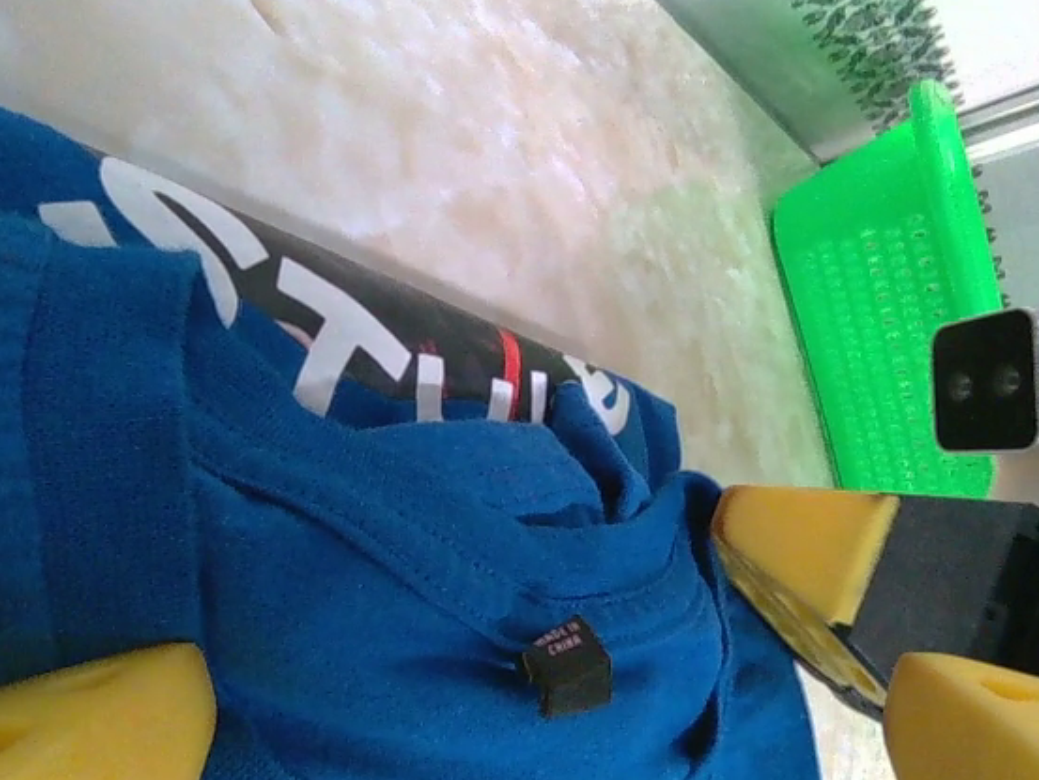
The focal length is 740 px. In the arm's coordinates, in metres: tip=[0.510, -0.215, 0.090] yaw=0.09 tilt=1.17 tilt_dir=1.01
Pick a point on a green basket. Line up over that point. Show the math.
Green basket: pixel (880, 237)
Going straight down, the gripper lands at: (389, 687)
Error right in the image ≈ 0.294 m
Error up in the image ≈ 0.230 m
Image right, in the arm's axes = (cos(yaw), sin(yaw)) = (cos(0.09), sin(0.09)) = (0.996, 0.090)
Image up, in the arm's axes = (-sin(yaw), cos(yaw)) = (-0.090, 0.996)
Move = error right × image right + error up × image up = 0.294 × (0.996, 0.090) + 0.230 × (-0.090, 0.996) = (0.272, 0.256) m
Target = tip + move = (0.510, -0.215) + (0.272, 0.256) = (0.782, 0.041) m
Length of the move = √(0.272² + 0.256²) = 0.374 m
Lined up already (within 0.02 m)? 0.374 ≥ 0.02, so no
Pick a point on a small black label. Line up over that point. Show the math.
Small black label: pixel (566, 664)
Going straight down, the gripper lands at: (389, 687)
Error right in the image ≈ 0.026 m
Error up in the image ≈ 0.004 m
Image right, in the arm's axes = (cos(yaw), sin(yaw)) = (cos(0.09), sin(0.09)) = (0.996, 0.090)
Image up, in the arm's axes = (-sin(yaw), cos(yaw)) = (-0.090, 0.996)
Move = error right × image right + error up × image up = 0.026 × (0.996, 0.090) + 0.004 × (-0.090, 0.996) = (0.026, 0.006) m
Target = tip + move = (0.510, -0.215) + (0.026, 0.006) = (0.536, -0.209) m
Length of the move = √(0.026² + 0.006²) = 0.027 m
Lined up already (within 0.02 m)? 0.027 ≥ 0.02, so no
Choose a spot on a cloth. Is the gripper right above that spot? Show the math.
Cloth: pixel (361, 562)
Going straight down, the gripper lands at: (389, 687)
Error right in the image ≈ -0.005 m
Error up in the image ≈ 0.018 m
Image right, in the arm's axes = (cos(yaw), sin(yaw)) = (cos(0.09), sin(0.09)) = (0.996, 0.090)
Image up, in the arm's axes = (-sin(yaw), cos(yaw)) = (-0.090, 0.996)
Move = error right × image right + error up × image up = -0.005 × (0.996, 0.090) + 0.018 × (-0.090, 0.996) = (-0.007, 0.017) m
Target = tip + move = (0.510, -0.215) + (-0.007, 0.017) = (0.503, -0.198) m
Length of the move = √((-0.007)² + 0.017²) = 0.018 m
Lined up (within 0.02 m)? 0.018 < 0.02, so yes
